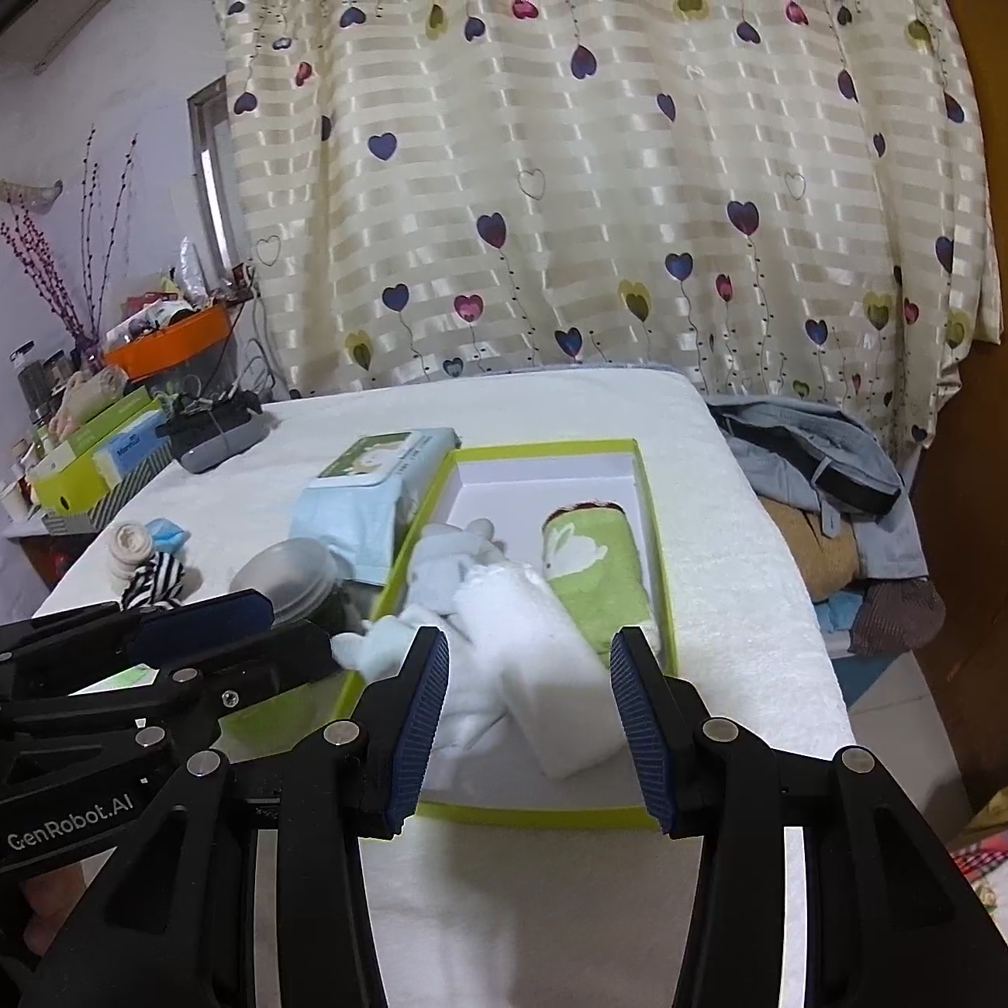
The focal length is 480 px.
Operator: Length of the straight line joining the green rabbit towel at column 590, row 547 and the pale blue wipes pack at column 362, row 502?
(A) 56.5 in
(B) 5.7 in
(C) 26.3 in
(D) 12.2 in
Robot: B
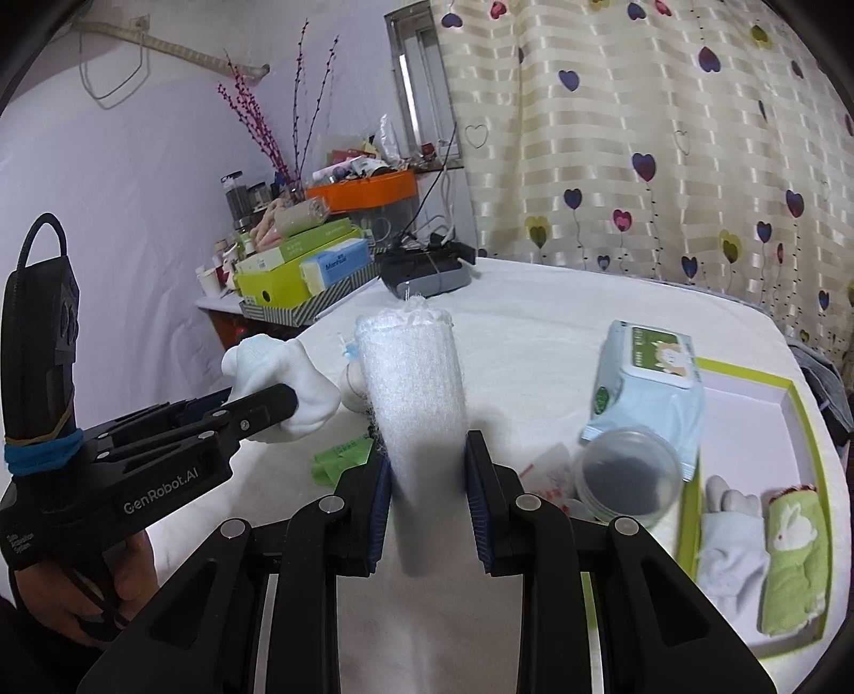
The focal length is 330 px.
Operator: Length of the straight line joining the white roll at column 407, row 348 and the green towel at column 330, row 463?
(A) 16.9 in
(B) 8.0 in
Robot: B
